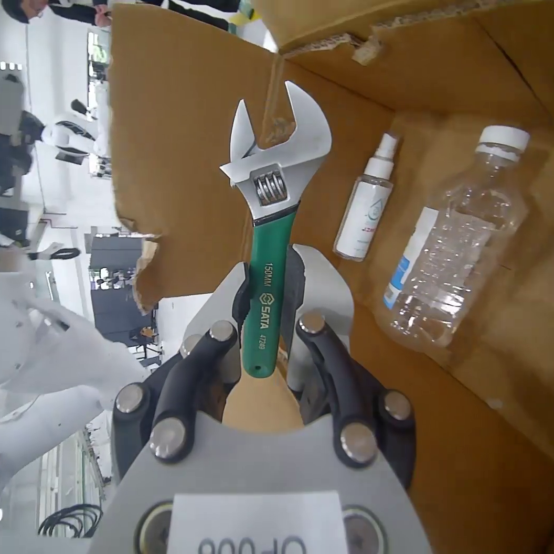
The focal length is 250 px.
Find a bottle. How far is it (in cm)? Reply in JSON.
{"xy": [454, 247], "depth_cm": 18.4}
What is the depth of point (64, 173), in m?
4.63
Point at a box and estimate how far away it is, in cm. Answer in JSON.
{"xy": [495, 408], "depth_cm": 19.7}
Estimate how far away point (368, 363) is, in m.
0.23
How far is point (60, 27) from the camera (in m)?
3.84
